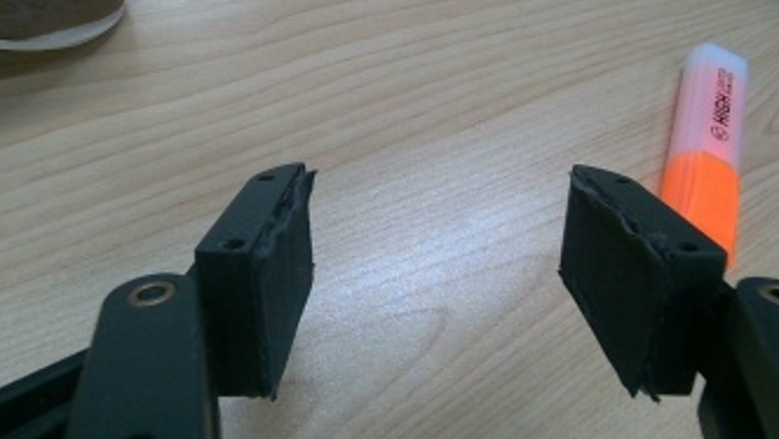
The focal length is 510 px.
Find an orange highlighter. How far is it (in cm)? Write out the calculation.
Position in the image: (700, 181)
Endpoints: (670, 150), (740, 155)
Size in the image = sqrt((740 - 670)^2 + (155 - 150)^2) = 70 px
Real size: about 2.4 cm
Distance = focal length * real size / size in the image = 510 * 2.4 / 70 = 17.5 cm
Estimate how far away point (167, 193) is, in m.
0.143
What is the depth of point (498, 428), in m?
0.127
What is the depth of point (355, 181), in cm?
15.9
